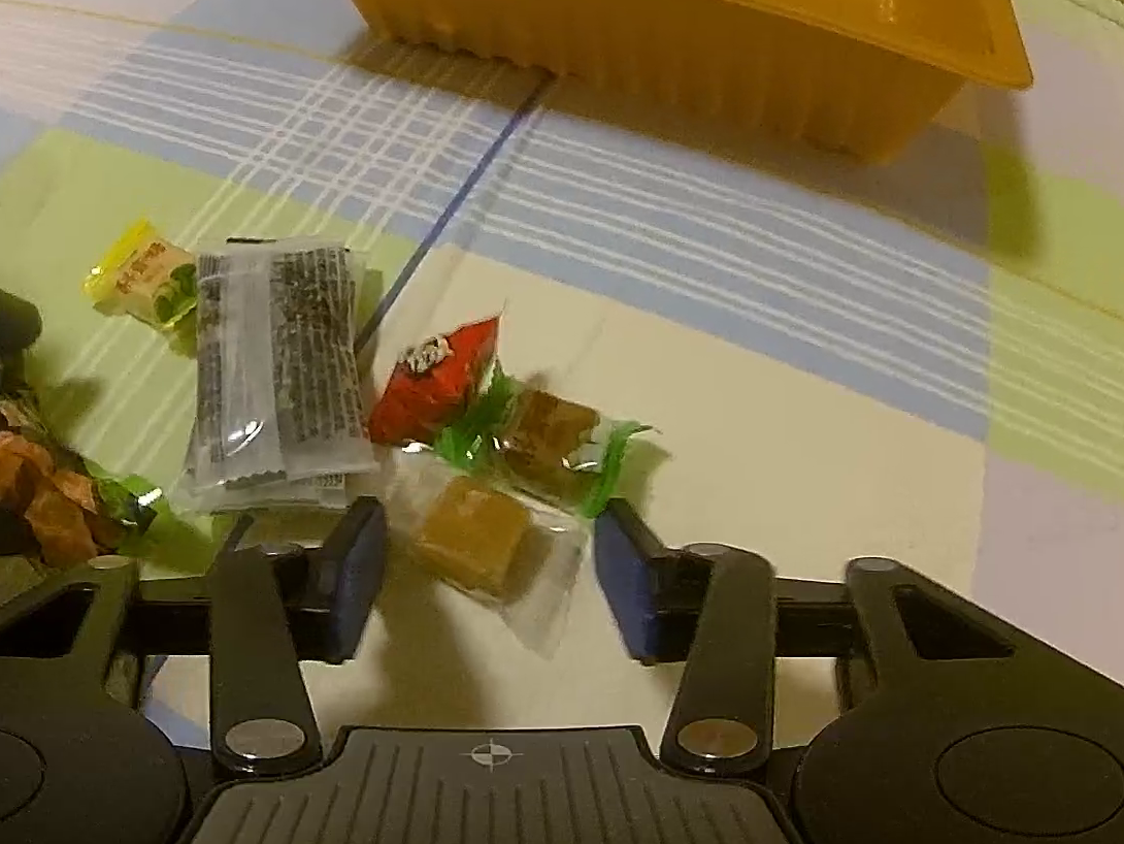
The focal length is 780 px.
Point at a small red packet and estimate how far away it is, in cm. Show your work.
Pixel: (431, 388)
Opposite edges: (401, 445), (464, 325)
Size in the image = sqrt((464 - 401)^2 + (445 - 325)^2) = 136 px
True size: about 3.1 cm
Depth = focal length * true size / size in the image = 780 * 3.1 / 136 = 17.8 cm
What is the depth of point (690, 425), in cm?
18.8
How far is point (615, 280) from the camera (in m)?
0.218
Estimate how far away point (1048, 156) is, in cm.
25.4
